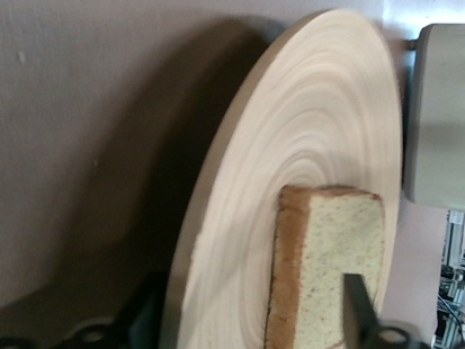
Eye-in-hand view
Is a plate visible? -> Yes
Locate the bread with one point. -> 336,264
